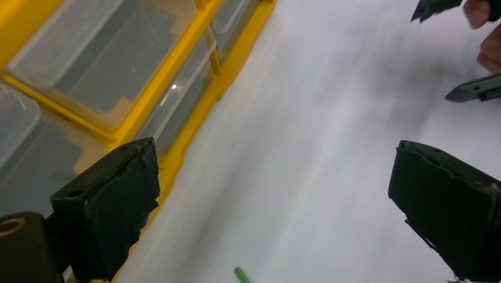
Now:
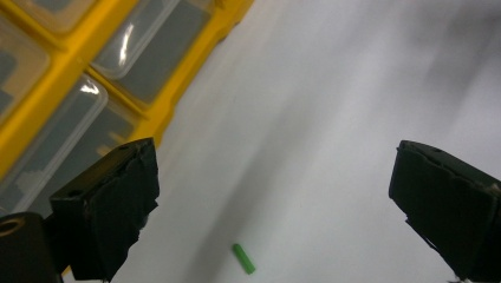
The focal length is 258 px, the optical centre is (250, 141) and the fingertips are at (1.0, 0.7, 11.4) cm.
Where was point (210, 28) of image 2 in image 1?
[211, 91]
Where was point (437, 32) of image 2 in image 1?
[395, 82]
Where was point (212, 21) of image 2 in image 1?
[211, 85]
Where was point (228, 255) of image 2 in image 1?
[230, 278]
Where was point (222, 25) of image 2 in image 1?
[220, 88]
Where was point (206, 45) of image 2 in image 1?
[207, 105]
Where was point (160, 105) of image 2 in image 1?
[172, 157]
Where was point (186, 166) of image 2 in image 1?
[195, 203]
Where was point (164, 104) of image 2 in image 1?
[176, 155]
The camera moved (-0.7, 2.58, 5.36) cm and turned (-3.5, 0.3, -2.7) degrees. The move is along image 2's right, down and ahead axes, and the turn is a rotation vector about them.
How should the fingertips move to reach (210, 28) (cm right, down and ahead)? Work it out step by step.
Match in image 1: (211, 91)
Lens distortion: small
Corrected for the turn = (211, 91) rotated by (3.5, -0.3, 2.7) degrees = (212, 73)
Shift in y = 73 − 28 = 45 px
Pixels from centre = 73 − 141 = -68 px
Depth = (focal length × move down − pixels from centre × move ahead) / shift = (258 × 2.58 − (-68) × 5.36) / 45 = (665.64 − (-364.48)) / 45 = 1030.12 / 45 = 22.9 cm
Right of the camera = (x − centre x) × depth / focal length = (210 − 250) × 22.9 / 258 = -3.6 cm
Down from the camera = (y − centre y) × depth / focal length = (28 − 141) × 22.9 / 258 = -10.0 cm
From the fingertips = (right, down, depth) − fingertips = (-3.6, -10.0, 22.9) − (1.0, 0.7, 11.4) = (-4.6, -10.7, 11.5) cm
Between the fingers? no
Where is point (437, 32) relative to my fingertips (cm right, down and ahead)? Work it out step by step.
Match in image 1: (395, 82)
Lens distortion: small
Corrected for the turn = (395, 82) rotated by (3.5, -0.3, 2.7) degrees = (398, 72)
Shift in y = 72 − 32 = 40 px
Pixels from centre = 72 − 141 = -69 px
Depth = (focal length × move down − pixels from centre × move ahead) / shift = (258 × 2.58 − (-69) × 5.36) / 40 = (665.64 − (-369.84)) / 40 = 1035.48 / 40 = 25.9 cm
Right of the camera ≈ 19.0 cm
Down from the camera ≈ -11.2 cm
From the fingertips = (right, down, depth) − fingertips = (19.0, -11.2, 25.9) − (1.0, 0.7, 11.4) = (18.0, -11.9, 14.5) cm
Between the fingers? no
